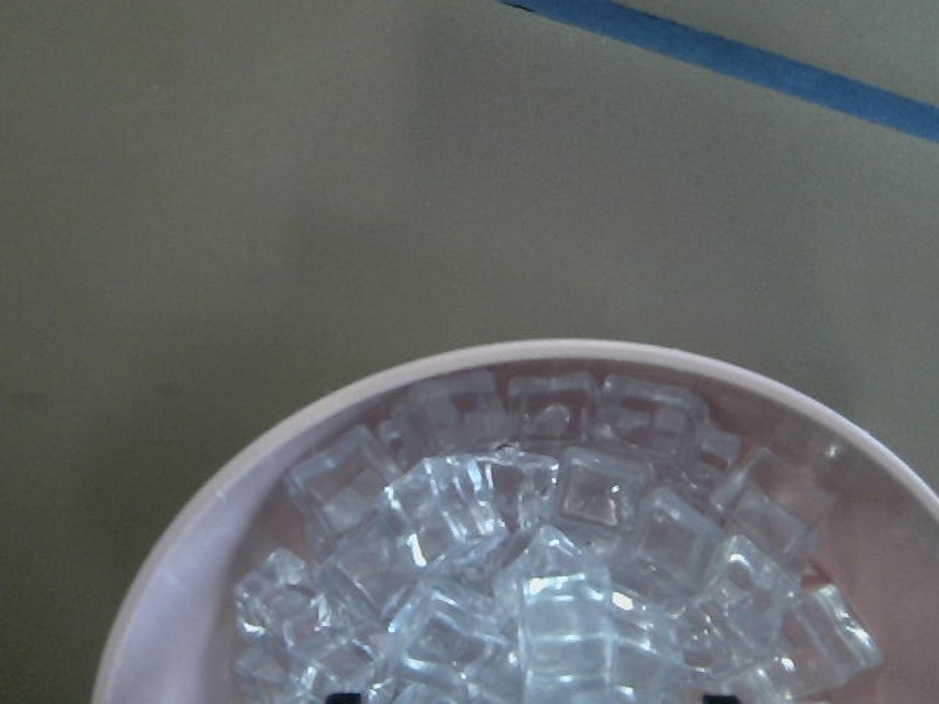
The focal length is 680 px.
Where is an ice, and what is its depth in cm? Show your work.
Location: (338, 484)
Opposite edges: (305, 514), (387, 454)
Size in pixels = √((387 - 305)² + (514 - 454)²) = 102 px
True size ≈ 2.7 cm
Depth = focal length · true size / size in pixels = 680 · 2.7 / 102 = 18.0 cm
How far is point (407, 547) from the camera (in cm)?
17.6
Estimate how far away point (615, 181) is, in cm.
21.7
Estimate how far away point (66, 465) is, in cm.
23.5
